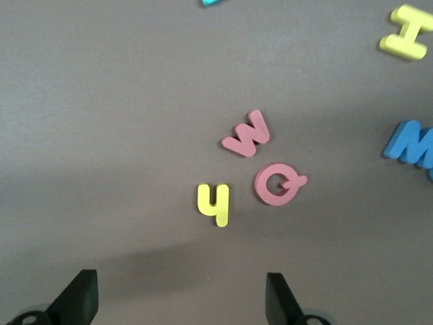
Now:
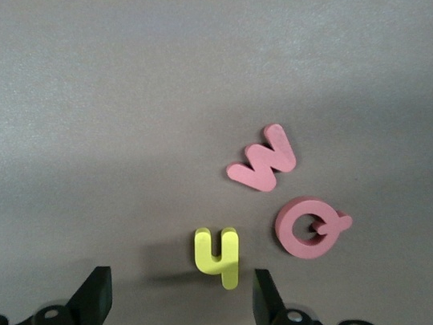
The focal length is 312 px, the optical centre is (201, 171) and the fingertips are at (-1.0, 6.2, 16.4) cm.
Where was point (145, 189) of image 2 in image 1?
[164, 154]
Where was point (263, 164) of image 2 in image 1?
[247, 138]
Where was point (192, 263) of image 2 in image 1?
[195, 207]
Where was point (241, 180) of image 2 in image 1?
[232, 149]
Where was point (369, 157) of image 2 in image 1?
[320, 136]
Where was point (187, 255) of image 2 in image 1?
[192, 202]
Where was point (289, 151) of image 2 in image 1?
[265, 129]
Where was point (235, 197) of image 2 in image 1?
[227, 160]
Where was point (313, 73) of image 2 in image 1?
[283, 76]
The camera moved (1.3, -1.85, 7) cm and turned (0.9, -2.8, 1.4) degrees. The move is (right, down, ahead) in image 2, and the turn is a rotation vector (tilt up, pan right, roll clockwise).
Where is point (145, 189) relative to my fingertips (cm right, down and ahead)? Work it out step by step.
Same point in image 1: (164, 154)
Lens distortion: small
Corrected for the turn = (164, 154) rotated by (-0.9, 2.8, -1.4) degrees = (179, 160)
Parallax in x = 179 − 145 = 34 px
Pixels from centre = 179 − 201 = -22 px
Depth = (focal length × move right − pixels from centre × move ahead) / parallax = (312 × 1.3 − (-22) × 7) / 34 = (405.6 − (-154)) / 34 = 559.6 / 34 = 16.5 cm
Right of the camera = (x − centre x) × depth / focal length = (145 − 201) × 16.5 / 312 = -3.0 cm
Down from the camera = (y − centre y) × depth / focal length = (189 − 171) × 16.5 / 312 = 1.0 cm
Offset = (right, down, depth) − fingertips = (-3.0, 1.0, 16.5) − (-1.0, 6.2, 16.4) = (-2.0, -5.2, 0.1) cm
If I closed now, would that point be between the fingertips? no
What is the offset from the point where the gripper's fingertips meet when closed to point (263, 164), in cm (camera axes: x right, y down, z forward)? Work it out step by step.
Same point in image 1: (247, 138)
Lens distortion: small
Corrected for the turn = (247, 138) rotated by (-0.9, 2.8, -1.4) degrees = (262, 141)
Parallax in y = 141 − 164 = -23 px
Pixels from centre = 141 − 171 = -30 px
Depth = (focal length × move down − pixels from centre × move ahead) / parallax = (312 × (-1.85) − (-30) × 7) / (-23) = (-577.2 − (-210)) / (-23) = -367.2 / (-23) = 16.0 cm
Right of the camera = (x − centre x) × depth / focal length = (263 − 201) × 16.0 / 312 = 3.2 cm
Down from the camera = (y − centre y) × depth / focal length = (164 − 171) × 16.0 / 312 = -0.4 cm
Offset = (right, down, depth) − fingertips = (3.2, -0.4, 16.0) − (-1.0, 6.2, 16.4) = (4.2, -6.6, -0.4) cm
If I closed now, would that point be between the fingertips? no
